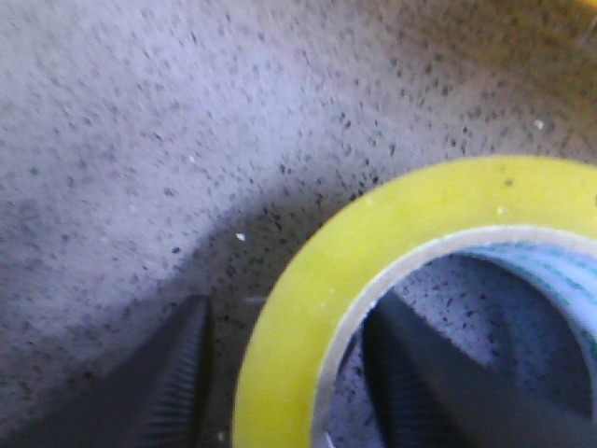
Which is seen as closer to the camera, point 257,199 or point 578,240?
point 578,240

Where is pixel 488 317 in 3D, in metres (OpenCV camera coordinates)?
(0.059, 0.036, 0.143)

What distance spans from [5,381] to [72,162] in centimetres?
7.2

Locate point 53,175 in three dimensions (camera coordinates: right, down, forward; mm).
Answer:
(-83, -10, 157)

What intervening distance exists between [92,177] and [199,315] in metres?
0.08

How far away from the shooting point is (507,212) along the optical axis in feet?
0.31

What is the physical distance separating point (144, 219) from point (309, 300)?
83mm

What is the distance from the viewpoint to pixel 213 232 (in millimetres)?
151

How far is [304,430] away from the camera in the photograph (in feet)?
0.28

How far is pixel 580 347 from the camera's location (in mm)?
139

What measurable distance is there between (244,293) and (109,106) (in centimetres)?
8.0

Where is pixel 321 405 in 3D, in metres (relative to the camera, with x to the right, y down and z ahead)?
(0.004, 0.038, 0.087)

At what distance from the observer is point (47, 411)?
0.14 metres

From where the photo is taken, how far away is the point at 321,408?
87mm

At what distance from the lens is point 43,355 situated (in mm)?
145

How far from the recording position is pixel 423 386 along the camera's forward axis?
0.241 ft

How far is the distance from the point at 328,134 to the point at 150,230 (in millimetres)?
68

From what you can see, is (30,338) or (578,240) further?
(30,338)

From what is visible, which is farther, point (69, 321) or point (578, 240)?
point (69, 321)

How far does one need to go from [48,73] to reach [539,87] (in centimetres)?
17.0

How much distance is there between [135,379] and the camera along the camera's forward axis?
0.08m
